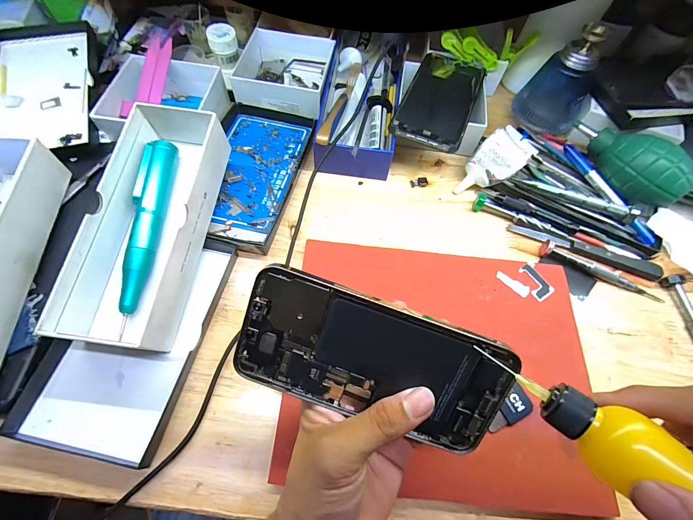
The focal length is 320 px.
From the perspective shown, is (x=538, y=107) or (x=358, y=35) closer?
(x=538, y=107)

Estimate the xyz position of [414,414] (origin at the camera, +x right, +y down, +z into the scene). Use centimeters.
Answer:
(3.8, 8.7, 18.2)

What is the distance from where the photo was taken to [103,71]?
0.371m

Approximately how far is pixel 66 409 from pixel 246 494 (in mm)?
148

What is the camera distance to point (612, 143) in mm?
336

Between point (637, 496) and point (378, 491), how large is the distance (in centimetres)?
12.8

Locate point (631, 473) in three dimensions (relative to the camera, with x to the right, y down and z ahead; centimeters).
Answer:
(12.1, 9.1, 13.8)

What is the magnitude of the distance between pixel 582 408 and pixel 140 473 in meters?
0.274

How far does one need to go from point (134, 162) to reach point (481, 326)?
1.099ft

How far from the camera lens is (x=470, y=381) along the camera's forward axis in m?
0.190

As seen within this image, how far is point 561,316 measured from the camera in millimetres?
288

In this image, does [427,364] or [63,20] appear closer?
[427,364]

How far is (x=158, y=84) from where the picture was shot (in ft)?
1.146

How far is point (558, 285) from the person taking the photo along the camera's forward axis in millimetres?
300

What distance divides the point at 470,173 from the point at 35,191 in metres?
0.393

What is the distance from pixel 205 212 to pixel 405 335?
7.99 inches

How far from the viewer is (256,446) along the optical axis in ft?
0.771

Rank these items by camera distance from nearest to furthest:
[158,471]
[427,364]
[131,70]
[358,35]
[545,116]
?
[427,364] < [158,471] < [131,70] < [545,116] < [358,35]

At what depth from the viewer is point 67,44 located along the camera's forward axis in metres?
0.358

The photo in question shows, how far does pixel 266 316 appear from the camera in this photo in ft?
0.632

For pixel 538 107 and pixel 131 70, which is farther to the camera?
pixel 538 107

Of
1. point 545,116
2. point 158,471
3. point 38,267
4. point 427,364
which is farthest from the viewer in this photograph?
point 545,116

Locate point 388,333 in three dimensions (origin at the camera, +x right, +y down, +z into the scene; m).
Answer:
(0.024, 0.042, 0.187)
